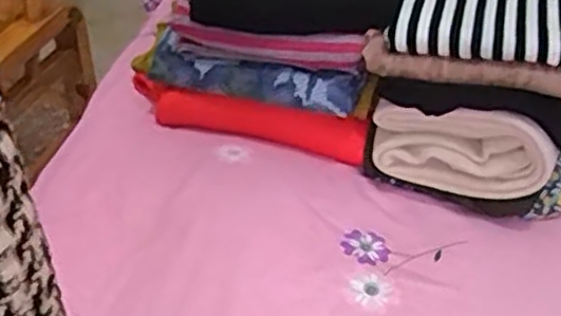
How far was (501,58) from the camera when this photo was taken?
26.11 inches

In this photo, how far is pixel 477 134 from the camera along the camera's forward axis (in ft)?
2.272

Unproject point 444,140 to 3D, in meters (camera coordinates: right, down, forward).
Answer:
(0.157, -0.017, 0.702)

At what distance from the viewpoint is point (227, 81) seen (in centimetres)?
76.5

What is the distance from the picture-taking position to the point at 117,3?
1.552 metres

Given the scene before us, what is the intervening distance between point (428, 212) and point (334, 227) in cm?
10.3

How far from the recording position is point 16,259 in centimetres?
34.1

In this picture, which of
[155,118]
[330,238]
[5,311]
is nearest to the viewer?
[5,311]

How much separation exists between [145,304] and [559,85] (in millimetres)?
415

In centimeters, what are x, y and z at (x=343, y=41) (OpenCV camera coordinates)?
(6.3, -11.4, 73.5)

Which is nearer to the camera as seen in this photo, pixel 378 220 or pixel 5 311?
pixel 5 311

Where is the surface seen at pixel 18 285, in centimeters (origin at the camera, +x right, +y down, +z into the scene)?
(-11.7, 5.8, 34.3)

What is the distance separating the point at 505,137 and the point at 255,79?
0.834 ft

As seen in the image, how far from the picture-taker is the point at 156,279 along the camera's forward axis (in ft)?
2.180

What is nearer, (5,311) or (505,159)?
(5,311)

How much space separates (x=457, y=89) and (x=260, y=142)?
0.218 metres

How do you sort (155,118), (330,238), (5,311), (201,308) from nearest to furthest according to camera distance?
(5,311) → (201,308) → (330,238) → (155,118)

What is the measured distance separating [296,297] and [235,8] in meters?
0.306

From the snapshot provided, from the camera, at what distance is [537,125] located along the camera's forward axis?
0.659 metres

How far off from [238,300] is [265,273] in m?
0.041

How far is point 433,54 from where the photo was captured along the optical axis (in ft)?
2.220

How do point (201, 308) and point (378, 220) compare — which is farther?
point (378, 220)

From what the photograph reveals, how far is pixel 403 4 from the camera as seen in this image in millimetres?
720
